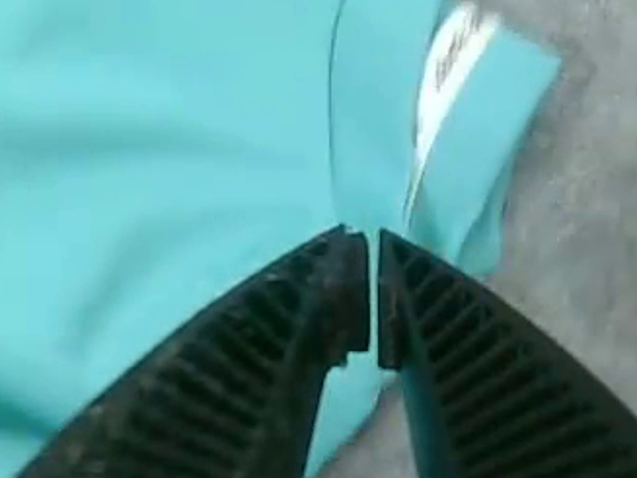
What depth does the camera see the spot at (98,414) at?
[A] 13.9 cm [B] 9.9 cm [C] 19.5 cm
[B] 9.9 cm

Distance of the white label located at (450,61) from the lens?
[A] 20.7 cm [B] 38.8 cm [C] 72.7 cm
[A] 20.7 cm

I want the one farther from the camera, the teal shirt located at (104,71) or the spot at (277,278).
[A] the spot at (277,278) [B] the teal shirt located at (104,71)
[B] the teal shirt located at (104,71)

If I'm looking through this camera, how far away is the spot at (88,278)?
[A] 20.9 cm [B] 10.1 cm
[A] 20.9 cm

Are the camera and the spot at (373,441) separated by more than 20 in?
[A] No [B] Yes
[A] No

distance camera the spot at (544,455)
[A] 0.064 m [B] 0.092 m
[B] 0.092 m

